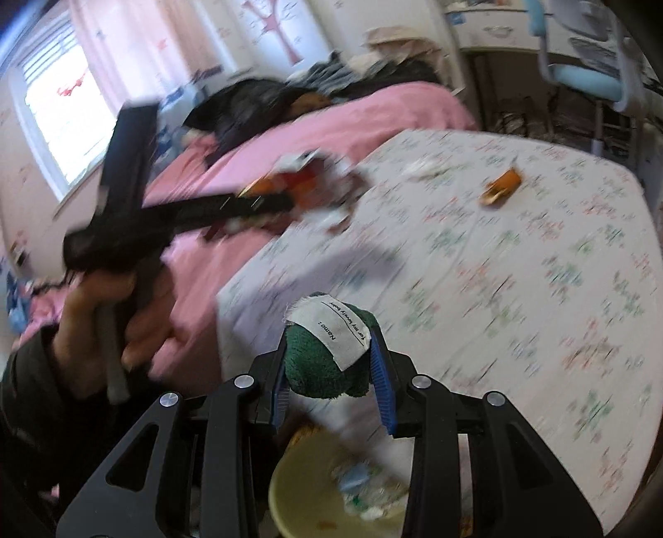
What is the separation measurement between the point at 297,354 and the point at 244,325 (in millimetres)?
173

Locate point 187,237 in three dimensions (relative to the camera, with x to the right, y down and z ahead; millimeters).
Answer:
(-240, -53, 381)

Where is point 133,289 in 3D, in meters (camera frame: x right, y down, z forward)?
(-0.127, 0.013, 0.128)

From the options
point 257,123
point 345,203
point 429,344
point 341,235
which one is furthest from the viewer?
point 257,123

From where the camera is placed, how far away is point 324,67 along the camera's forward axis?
888 millimetres

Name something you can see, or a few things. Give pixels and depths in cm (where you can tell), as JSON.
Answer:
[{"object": "white sewn label", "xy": [336, 331], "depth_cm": 10.8}, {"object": "pale yellow bin", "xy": [286, 488]}, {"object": "wrapper", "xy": [307, 182], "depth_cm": 19.5}, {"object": "dark green cloth wad", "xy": [323, 364], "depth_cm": 10.0}, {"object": "pink bed", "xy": [373, 112], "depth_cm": 51.4}]

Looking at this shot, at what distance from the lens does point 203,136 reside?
108.8 cm

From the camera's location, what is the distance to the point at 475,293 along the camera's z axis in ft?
0.602

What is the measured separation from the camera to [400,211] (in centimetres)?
29.4

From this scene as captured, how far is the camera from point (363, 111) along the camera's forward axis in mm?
518

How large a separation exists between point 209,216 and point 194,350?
262 mm

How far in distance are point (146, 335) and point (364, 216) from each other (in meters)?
0.266

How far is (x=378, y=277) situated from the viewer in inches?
9.30

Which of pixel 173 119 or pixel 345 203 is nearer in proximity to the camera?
pixel 345 203

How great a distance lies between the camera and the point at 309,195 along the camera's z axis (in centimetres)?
20.0

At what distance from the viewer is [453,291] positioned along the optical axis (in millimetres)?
194

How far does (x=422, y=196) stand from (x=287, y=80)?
128.4 cm

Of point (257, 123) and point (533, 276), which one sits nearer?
point (533, 276)
